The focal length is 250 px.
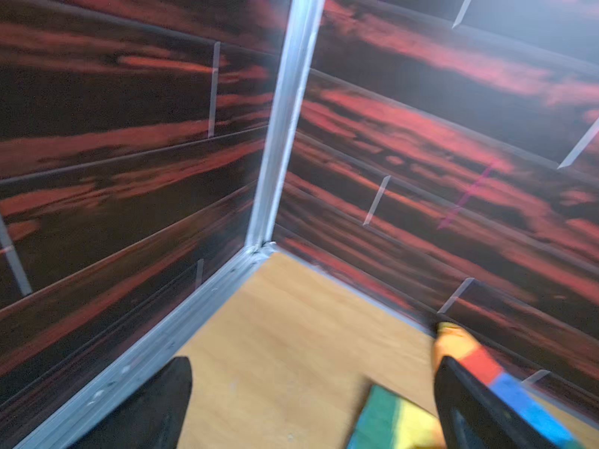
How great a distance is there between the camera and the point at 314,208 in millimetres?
586

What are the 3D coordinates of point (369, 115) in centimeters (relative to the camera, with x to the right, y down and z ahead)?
(12.9, -18.7, 45.9)

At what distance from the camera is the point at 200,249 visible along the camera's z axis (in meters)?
0.480

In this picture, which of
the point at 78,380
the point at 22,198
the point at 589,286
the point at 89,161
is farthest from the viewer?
the point at 589,286

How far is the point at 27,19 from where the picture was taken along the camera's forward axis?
0.576ft

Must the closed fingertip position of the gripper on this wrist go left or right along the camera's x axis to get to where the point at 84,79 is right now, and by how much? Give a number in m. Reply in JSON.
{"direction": "left", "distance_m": 0.178}

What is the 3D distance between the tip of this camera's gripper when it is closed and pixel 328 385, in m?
0.374

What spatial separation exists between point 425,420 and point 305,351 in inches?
8.65

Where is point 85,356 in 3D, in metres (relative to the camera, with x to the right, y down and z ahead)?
(-0.281, 0.163, 0.341)

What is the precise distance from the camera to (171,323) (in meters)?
0.467

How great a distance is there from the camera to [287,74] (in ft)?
1.552

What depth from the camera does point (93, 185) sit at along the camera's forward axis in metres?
0.257

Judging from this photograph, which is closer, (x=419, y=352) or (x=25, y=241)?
(x=25, y=241)

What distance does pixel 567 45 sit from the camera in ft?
1.045

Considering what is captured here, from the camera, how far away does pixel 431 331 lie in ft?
1.823

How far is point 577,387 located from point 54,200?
884 millimetres

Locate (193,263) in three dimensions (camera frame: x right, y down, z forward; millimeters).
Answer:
(-198, 70, 482)

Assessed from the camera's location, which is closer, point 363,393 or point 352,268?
point 363,393

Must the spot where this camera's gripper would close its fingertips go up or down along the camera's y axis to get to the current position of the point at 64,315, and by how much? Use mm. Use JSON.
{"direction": "down", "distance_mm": 43}

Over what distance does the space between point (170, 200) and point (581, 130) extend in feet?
1.914

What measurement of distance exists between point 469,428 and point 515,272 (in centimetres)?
51.2

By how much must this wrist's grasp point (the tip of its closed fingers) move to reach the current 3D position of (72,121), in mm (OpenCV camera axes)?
(-192, -133, 127)

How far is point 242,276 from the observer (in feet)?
1.797

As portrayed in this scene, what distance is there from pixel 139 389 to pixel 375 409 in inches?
16.01

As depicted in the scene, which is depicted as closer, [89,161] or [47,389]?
[89,161]

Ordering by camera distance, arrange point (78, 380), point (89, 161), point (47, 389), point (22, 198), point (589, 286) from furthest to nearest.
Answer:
1. point (589, 286)
2. point (78, 380)
3. point (47, 389)
4. point (89, 161)
5. point (22, 198)

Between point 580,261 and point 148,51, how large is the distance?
2.171ft
